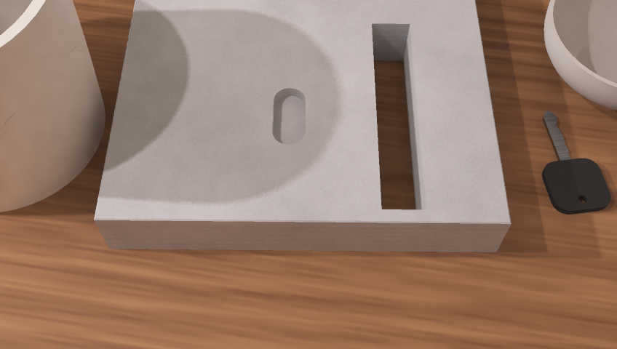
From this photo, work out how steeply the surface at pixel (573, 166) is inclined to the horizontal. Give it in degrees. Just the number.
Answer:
0
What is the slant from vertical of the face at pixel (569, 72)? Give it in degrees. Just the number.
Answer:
8
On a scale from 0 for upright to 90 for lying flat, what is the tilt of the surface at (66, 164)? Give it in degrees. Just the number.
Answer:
4
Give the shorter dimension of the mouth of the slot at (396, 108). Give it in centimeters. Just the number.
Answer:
1.9
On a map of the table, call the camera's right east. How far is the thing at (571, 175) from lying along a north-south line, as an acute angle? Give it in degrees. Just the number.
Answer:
9
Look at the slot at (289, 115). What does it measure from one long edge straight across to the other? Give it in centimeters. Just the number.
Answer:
1.5
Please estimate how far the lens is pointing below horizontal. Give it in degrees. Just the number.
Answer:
58
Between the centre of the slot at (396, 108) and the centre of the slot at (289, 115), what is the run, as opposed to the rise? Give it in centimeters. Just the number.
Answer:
4.8
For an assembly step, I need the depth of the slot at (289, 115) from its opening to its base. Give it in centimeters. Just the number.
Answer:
0.5
